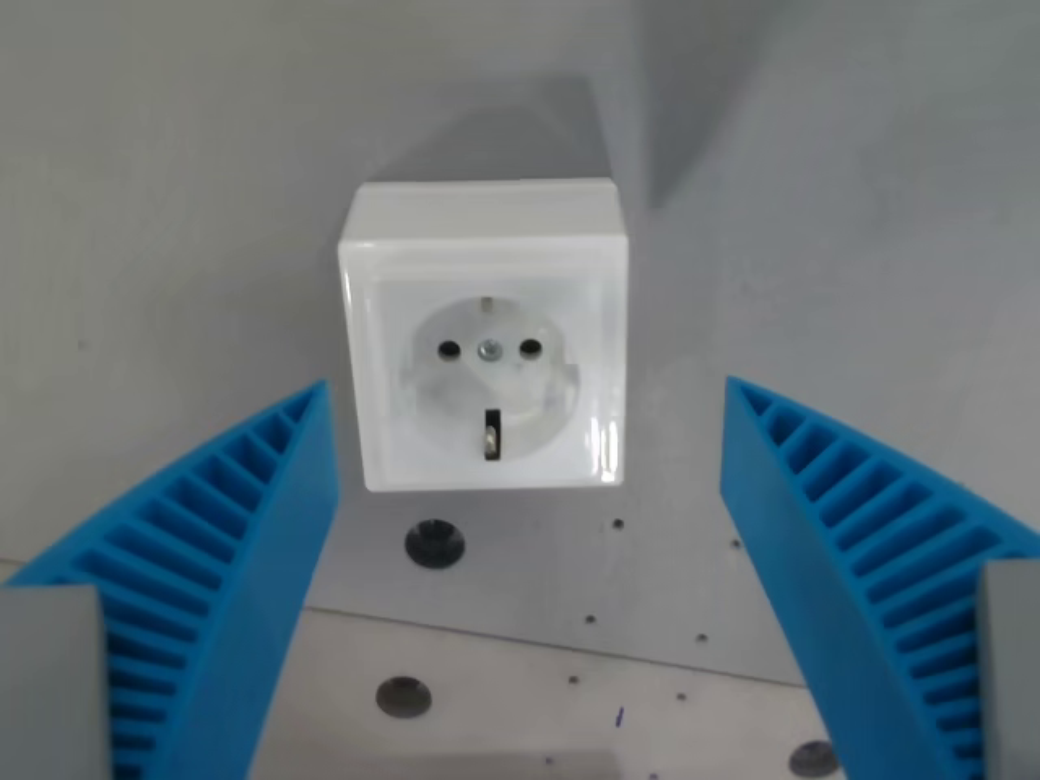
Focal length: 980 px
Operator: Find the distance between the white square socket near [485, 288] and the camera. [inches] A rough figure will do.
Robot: ~8 inches
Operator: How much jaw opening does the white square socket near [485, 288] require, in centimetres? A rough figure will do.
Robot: ~6 centimetres
